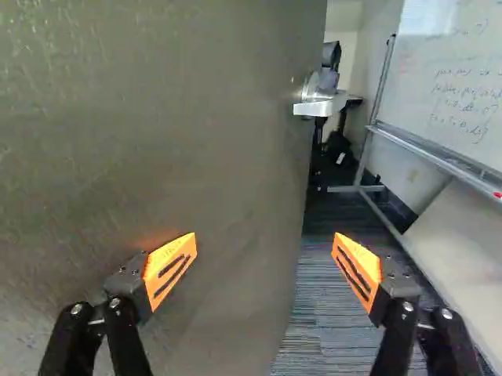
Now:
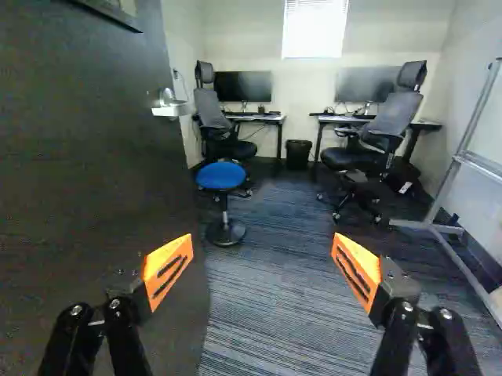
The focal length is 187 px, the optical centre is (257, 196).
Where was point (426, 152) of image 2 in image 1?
[353, 125]
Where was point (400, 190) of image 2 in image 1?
[337, 161]
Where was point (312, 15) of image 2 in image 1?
out of view
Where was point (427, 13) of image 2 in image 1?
out of view
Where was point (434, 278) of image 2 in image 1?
[362, 229]
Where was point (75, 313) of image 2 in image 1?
on the gripper
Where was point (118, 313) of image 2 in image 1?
on the gripper
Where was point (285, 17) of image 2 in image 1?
out of view
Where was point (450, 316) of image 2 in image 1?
on the gripper
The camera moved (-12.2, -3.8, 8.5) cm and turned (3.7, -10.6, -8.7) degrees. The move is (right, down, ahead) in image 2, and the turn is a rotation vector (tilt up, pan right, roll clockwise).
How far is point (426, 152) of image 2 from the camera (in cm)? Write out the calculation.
Match in image 1: (353, 125)
Lens distortion: small
With the camera's turn undone = (353, 125) rotated by (-3.7, 10.6, 8.7) degrees = (409, 150)
Parallax in x = 409 - 426 = -17 px
Pixels from centre = 409 - 257 = 152 px
Depth = (focal length * move right - pixels from centre * move ahead) / parallax = (187 * (-12.2) - 152 * 8.5) / (-17) = (-2281.4 - 1292) / (-17) = -3573.4 / (-17) = 210.2 cm
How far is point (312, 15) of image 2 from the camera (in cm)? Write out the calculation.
Match in image 1: out of view, so can't triangulate
Estimated depth ~ 207.0 cm
